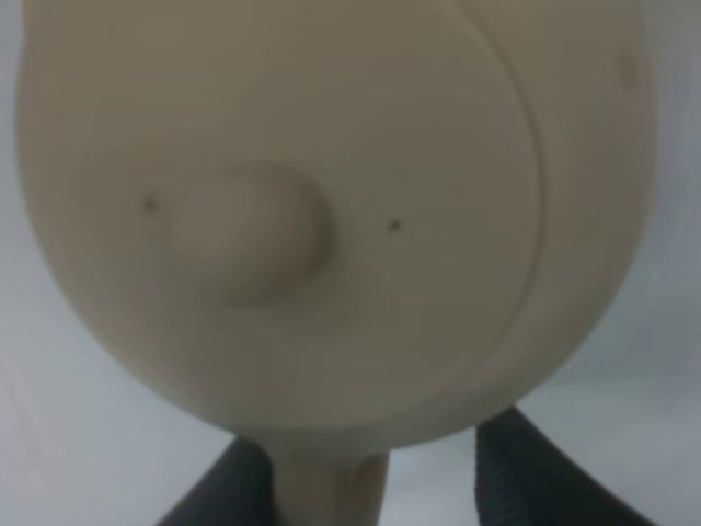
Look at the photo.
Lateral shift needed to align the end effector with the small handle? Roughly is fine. 7 mm left
